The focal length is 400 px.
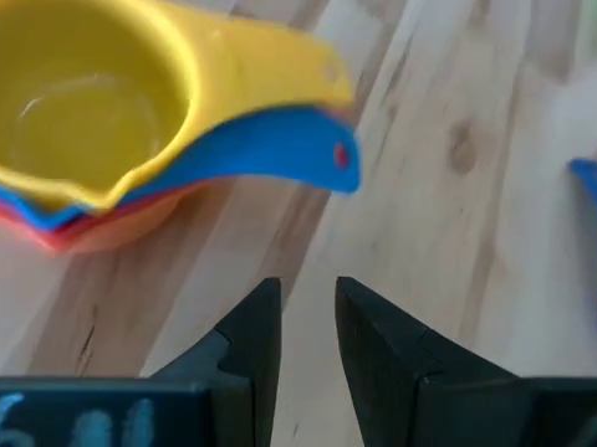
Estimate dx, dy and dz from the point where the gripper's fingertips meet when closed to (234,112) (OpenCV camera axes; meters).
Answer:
(-0.024, -0.054, 0.013)

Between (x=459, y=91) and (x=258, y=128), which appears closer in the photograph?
(x=258, y=128)

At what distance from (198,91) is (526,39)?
0.275 meters

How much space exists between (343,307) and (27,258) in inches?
4.96

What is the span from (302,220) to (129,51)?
0.101 metres

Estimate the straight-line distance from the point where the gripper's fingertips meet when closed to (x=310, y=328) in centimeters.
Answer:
7.4

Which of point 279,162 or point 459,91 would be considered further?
point 459,91

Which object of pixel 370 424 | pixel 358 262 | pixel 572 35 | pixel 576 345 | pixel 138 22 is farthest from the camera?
pixel 572 35

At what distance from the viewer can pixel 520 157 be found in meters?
0.257

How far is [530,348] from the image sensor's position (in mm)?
217

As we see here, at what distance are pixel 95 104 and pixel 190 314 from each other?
0.088 meters

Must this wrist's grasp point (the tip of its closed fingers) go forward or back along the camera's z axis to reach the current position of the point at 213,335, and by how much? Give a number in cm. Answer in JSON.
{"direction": "back", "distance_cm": 3.9}

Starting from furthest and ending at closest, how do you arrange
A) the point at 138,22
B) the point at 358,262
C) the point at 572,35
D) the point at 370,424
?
the point at 572,35, the point at 358,262, the point at 138,22, the point at 370,424

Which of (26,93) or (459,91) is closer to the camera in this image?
(26,93)

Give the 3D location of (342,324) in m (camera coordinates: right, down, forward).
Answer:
(0.010, 0.024, 0.097)

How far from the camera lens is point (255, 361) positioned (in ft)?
0.203

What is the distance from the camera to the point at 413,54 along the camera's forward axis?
9.85 inches

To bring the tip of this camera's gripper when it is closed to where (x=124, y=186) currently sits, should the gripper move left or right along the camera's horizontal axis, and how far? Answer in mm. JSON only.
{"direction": "left", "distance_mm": 49}

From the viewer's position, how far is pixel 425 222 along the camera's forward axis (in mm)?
217

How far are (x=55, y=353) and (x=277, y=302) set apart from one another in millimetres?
105

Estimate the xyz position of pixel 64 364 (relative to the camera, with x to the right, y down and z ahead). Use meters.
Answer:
(-0.087, 0.052, 0.143)

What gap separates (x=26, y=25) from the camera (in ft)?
0.390

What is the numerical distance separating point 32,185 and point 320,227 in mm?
126

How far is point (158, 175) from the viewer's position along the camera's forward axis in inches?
4.31

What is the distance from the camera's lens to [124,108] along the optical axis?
14.3 centimetres

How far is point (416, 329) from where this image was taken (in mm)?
76

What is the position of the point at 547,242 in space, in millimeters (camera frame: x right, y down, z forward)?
(146, 11, 244)
